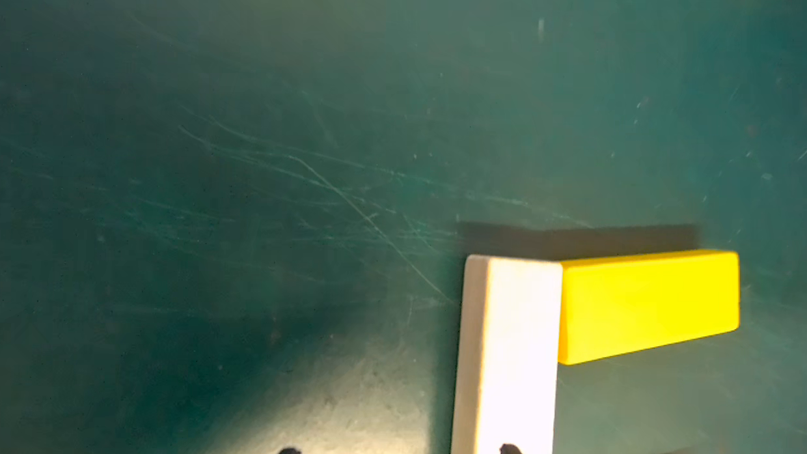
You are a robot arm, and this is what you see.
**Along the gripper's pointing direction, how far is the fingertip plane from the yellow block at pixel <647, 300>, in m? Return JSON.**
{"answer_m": 0.052}

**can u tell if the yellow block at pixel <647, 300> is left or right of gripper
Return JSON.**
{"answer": "right"}

